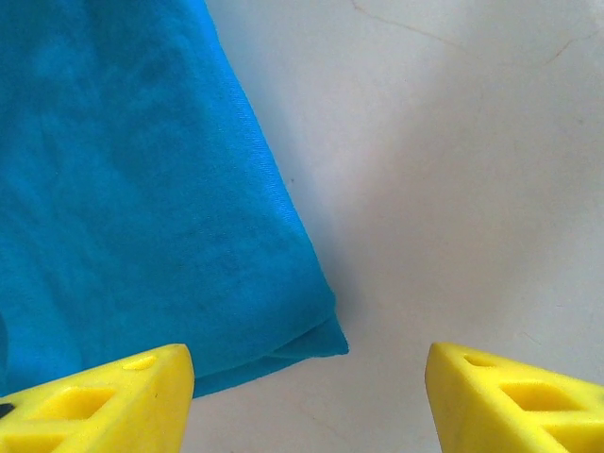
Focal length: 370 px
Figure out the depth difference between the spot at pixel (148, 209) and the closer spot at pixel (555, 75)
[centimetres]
4.7
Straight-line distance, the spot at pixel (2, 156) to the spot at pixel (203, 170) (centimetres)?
11.4
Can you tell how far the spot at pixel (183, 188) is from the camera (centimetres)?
14.6
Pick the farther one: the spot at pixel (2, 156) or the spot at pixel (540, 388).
spot at pixel (2, 156)
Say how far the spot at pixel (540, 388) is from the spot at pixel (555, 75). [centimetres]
8.9
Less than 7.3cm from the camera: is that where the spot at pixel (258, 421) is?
no
